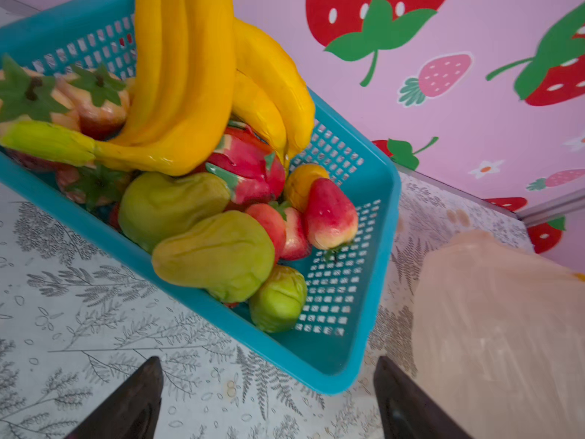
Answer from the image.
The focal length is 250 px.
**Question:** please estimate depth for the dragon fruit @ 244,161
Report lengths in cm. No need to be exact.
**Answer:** 24 cm

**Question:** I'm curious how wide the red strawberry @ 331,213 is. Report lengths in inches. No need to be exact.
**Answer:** 2 in

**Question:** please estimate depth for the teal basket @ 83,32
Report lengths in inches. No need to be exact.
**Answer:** 9 in

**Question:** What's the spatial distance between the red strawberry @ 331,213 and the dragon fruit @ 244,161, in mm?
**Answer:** 103 mm

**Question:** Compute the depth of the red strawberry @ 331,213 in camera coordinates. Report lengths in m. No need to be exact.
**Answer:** 0.26 m

